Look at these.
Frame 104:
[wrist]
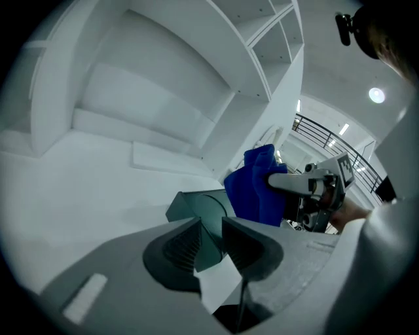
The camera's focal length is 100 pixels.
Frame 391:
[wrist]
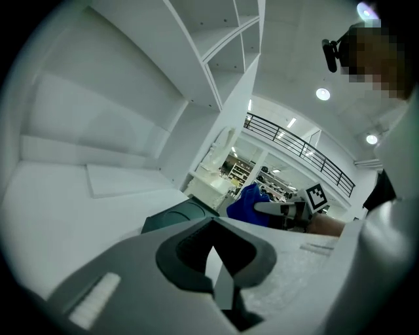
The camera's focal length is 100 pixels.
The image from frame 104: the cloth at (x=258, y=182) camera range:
147 mm
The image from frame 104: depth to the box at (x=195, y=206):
190 mm
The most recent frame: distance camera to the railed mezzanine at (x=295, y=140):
3311 mm
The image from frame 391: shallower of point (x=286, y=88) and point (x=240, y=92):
Point (x=240, y=92)
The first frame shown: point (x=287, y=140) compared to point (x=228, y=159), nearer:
Point (x=228, y=159)
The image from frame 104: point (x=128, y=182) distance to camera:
214 mm
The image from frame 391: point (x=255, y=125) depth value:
3798 mm
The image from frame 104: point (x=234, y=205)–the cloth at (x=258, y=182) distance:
59 mm
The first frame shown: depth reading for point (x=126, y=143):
337 mm
